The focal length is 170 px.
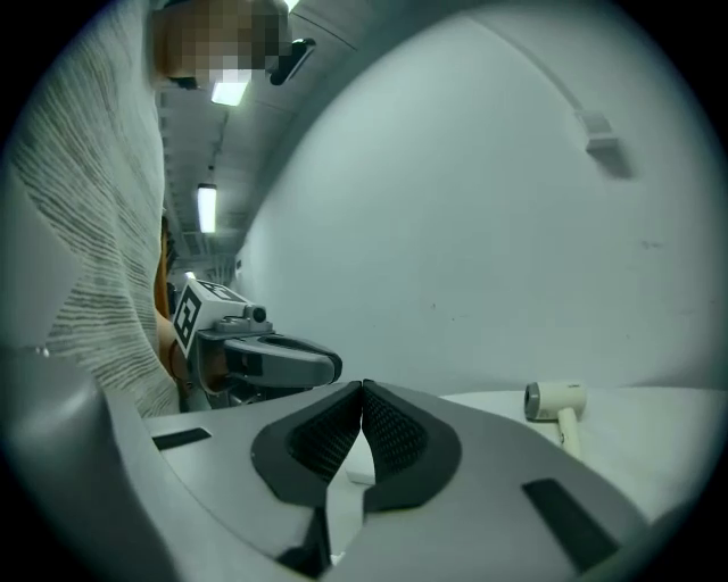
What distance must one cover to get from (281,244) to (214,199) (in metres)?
1.108

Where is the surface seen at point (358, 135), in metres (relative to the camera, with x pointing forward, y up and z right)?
(0.584, 0.671, -0.022)

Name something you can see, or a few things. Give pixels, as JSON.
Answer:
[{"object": "dryer", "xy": [555, 401]}]

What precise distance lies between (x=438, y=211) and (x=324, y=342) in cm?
79.5

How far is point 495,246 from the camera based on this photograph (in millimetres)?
342

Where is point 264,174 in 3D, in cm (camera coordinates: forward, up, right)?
(151.5, 129.9, -109.7)

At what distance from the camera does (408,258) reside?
51.3cm

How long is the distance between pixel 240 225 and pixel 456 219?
10.207 feet

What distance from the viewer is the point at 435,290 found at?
46.6cm

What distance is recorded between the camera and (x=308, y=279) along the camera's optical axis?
94.3cm

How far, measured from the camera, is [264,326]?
0.191 metres

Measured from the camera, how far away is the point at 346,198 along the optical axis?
2.218 ft

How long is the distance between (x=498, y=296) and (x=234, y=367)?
494mm

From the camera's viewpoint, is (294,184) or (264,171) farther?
(264,171)

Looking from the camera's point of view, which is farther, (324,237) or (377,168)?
(324,237)

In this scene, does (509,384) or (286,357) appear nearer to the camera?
(286,357)

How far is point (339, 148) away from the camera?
0.674 meters

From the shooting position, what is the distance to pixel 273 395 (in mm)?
139
